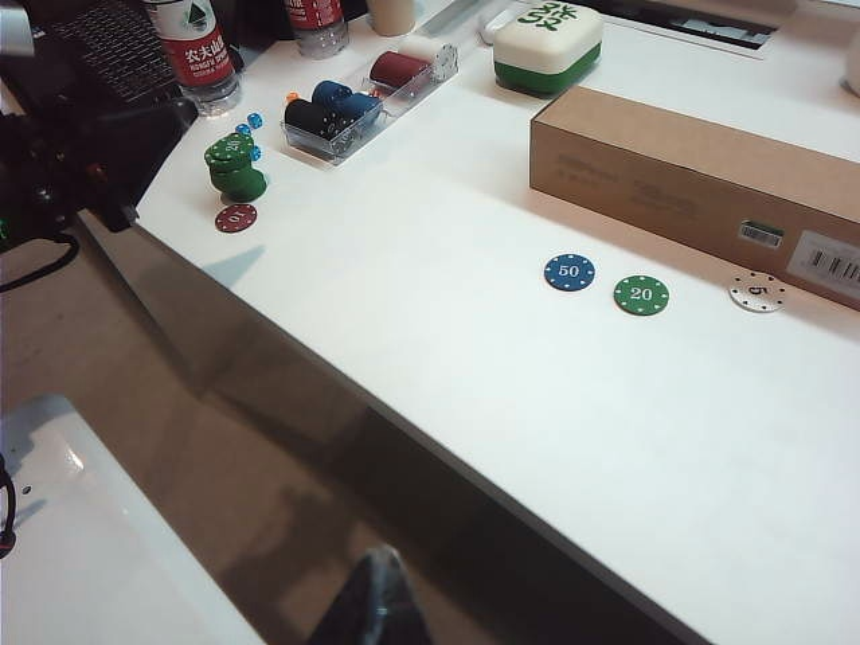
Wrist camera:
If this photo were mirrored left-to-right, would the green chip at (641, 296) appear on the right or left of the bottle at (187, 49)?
left

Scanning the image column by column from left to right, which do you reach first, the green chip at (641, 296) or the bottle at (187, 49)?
the bottle

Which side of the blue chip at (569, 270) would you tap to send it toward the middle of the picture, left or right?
right

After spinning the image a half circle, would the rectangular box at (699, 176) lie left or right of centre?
left

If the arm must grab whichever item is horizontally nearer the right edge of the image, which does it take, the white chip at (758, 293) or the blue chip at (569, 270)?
the white chip

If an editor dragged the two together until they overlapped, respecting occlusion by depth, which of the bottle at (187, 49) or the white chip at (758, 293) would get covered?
the bottle

